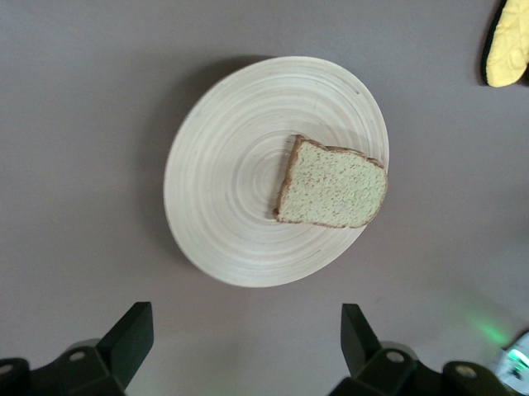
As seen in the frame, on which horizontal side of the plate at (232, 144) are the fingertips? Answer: Right.
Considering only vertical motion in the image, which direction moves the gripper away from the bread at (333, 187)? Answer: Down.
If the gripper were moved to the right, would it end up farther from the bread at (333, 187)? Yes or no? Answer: No.
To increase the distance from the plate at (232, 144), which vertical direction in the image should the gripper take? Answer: Down.
